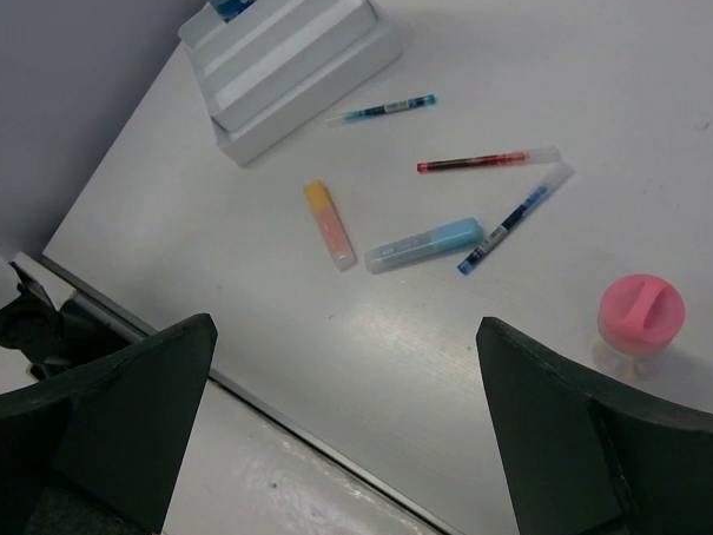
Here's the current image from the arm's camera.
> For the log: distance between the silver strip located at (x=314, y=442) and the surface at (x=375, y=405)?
I get 7 cm.
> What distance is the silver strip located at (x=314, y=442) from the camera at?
It's roughly 43 cm from the lens.
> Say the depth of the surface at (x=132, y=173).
Maybe 73 cm.
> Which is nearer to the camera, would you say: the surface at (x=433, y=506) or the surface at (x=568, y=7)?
The nearer one is the surface at (x=433, y=506).
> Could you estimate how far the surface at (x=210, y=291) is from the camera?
Close to 56 cm.
